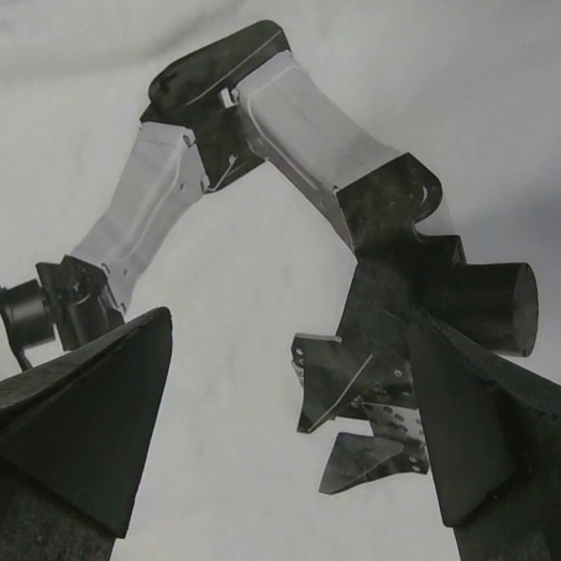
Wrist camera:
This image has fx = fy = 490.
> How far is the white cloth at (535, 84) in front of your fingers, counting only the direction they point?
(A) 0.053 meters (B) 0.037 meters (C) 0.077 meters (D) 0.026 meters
(C) 0.077 meters
